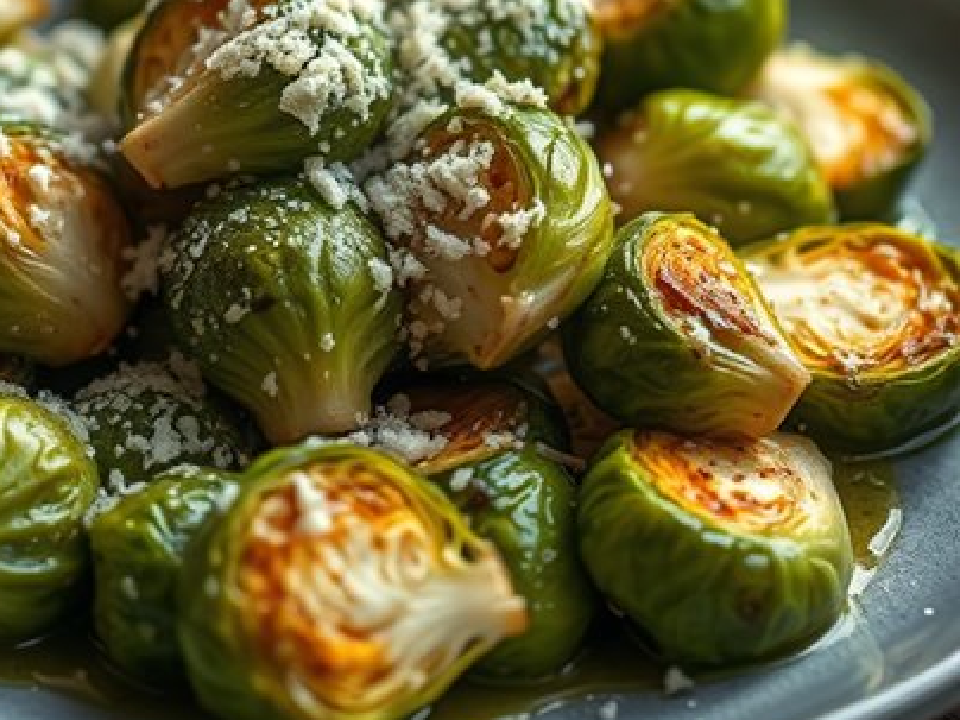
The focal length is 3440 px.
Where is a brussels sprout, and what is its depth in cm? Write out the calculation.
Pixel: (336, 600)
Edge pixels: (181, 640), (497, 557)
Size in pixels = sqrt((497 - 181)^2 + (640 - 557)^2) = 327 px
Real size ≈ 3.9 cm
Depth = focal length * real size / size in pixels = 3440 * 3.9 / 327 = 41.0 cm
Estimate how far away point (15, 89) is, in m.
0.497
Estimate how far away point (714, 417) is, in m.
0.441
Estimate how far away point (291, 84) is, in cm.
45.0
